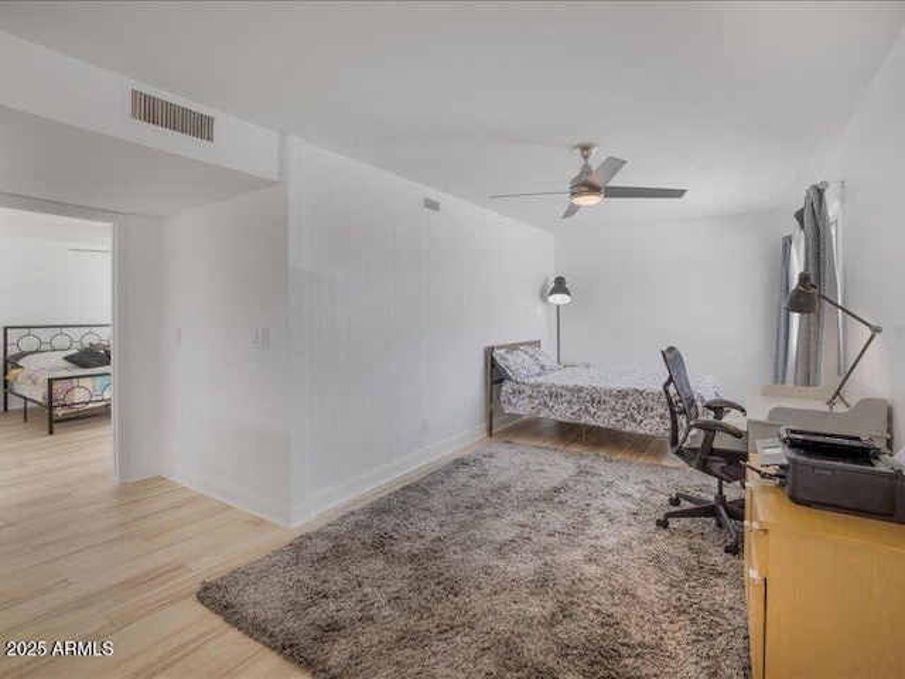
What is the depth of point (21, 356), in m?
5.812
